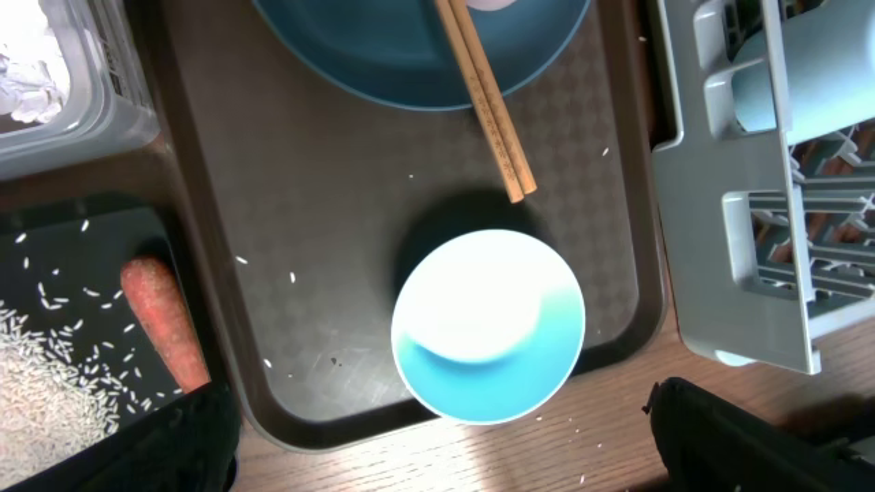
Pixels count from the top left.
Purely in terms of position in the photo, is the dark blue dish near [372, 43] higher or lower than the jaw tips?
higher

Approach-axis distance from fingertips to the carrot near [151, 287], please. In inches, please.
about 5.5 inches

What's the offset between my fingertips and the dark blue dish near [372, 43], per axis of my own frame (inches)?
1.7 inches left / 2.6 inches up / 9.1 inches forward

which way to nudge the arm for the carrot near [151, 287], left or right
left

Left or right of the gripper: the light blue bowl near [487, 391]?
right

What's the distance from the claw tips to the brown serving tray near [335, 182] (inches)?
about 8.4 inches

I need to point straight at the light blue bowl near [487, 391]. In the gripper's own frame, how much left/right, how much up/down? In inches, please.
1.2 inches right / 5.6 inches down

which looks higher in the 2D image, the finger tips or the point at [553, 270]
the point at [553, 270]

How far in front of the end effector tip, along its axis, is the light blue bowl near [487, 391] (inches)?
about 5.9 inches

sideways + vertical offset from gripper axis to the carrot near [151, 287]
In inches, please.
6.4 inches left / 2.2 inches down

